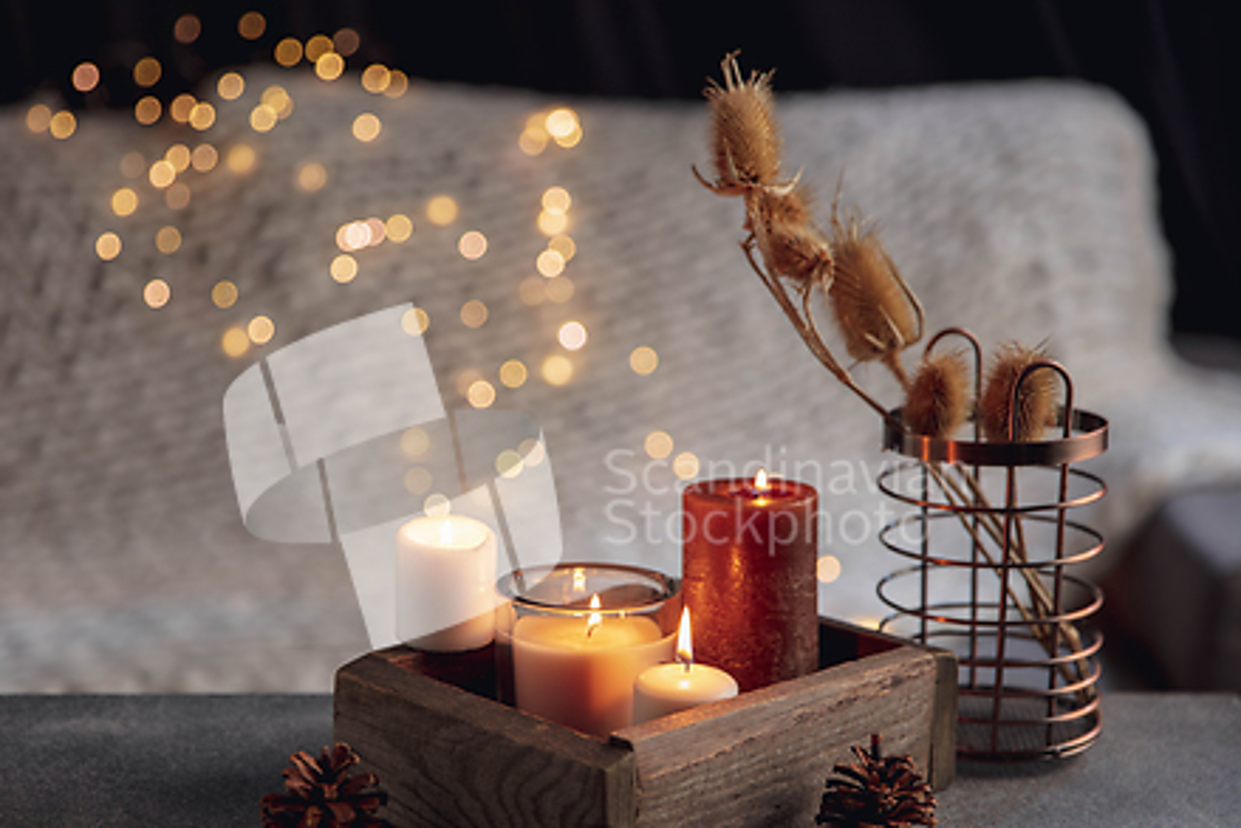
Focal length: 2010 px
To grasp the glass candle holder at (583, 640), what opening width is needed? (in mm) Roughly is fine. 96 millimetres
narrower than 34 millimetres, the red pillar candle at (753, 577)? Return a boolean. False
